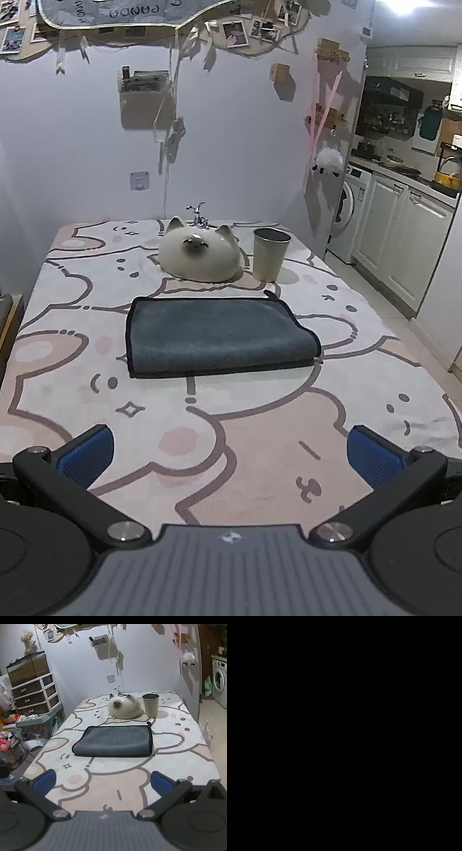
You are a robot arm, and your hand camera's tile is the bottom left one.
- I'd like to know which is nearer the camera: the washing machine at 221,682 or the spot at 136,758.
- The spot at 136,758 is closer to the camera.
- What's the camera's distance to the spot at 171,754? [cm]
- Around 47.4 centimeters.
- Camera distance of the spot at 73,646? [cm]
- Close to 91.5 centimeters.
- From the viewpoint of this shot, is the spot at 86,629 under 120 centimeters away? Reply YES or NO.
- YES
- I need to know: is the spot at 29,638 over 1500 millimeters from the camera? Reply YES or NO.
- NO
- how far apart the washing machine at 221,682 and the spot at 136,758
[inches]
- About 103.0 inches, straight-line.
